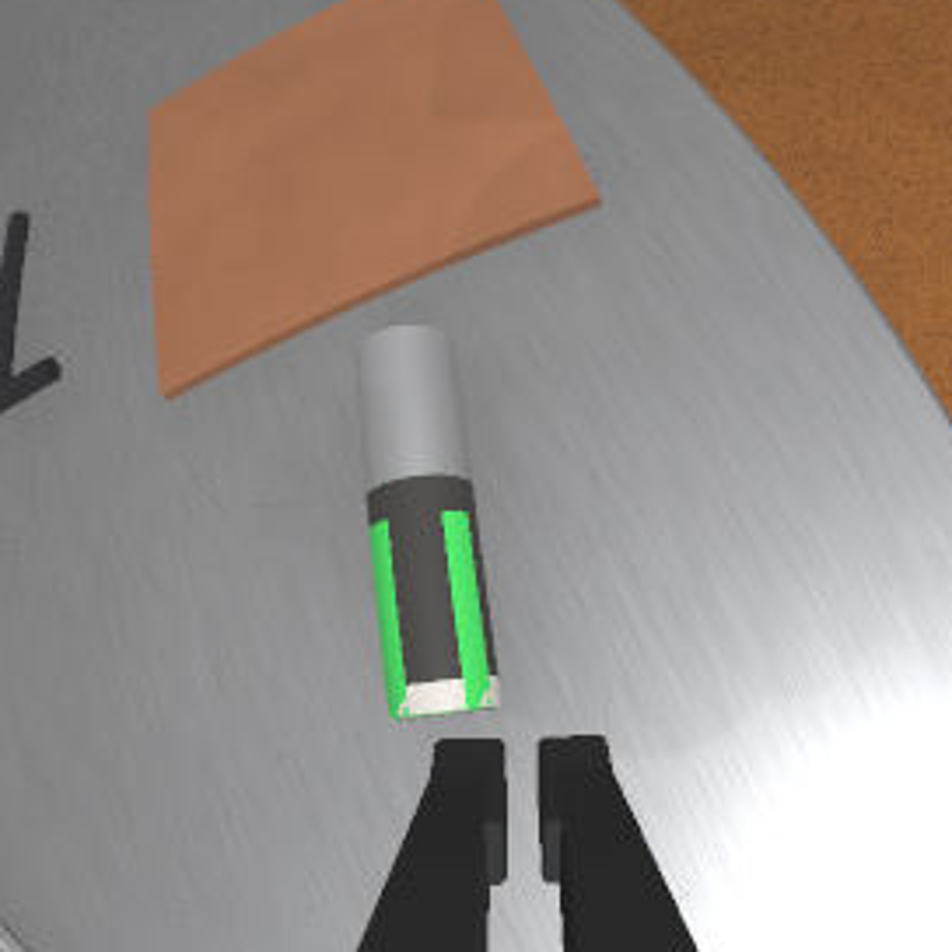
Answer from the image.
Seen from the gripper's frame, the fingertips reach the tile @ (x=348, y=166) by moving 0.038 m to the left, 0.096 m up and 0.083 m forward.
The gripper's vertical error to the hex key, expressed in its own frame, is 0.064 m up.
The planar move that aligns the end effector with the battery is 0.015 m to the left and 0.031 m up.
